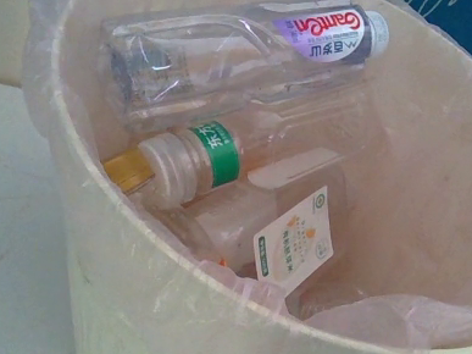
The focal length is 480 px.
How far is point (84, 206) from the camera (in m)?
0.158
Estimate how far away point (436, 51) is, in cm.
32.1
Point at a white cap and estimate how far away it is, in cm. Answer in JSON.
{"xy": [379, 31], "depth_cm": 30.9}
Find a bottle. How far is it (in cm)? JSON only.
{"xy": [167, 59], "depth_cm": 23.2}
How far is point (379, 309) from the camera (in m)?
0.165
